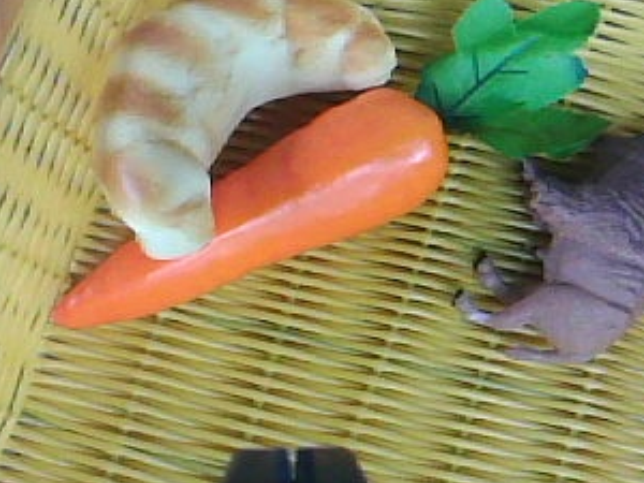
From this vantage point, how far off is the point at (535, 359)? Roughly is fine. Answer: 35 cm
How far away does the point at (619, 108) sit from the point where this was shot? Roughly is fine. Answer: 38 cm
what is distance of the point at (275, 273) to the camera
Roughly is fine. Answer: 36 cm
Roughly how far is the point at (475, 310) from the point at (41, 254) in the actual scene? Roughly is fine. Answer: 15 cm
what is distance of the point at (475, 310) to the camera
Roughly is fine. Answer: 36 cm
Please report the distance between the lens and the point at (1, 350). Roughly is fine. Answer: 34 cm
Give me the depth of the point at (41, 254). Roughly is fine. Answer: 35 cm
